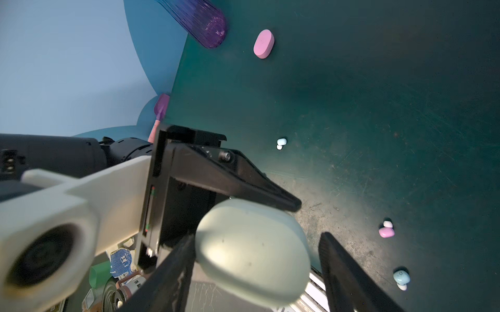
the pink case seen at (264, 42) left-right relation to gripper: Right
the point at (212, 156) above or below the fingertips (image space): Above
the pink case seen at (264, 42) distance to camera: 421mm
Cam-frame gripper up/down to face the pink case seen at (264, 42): Up
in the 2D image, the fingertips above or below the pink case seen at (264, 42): Below
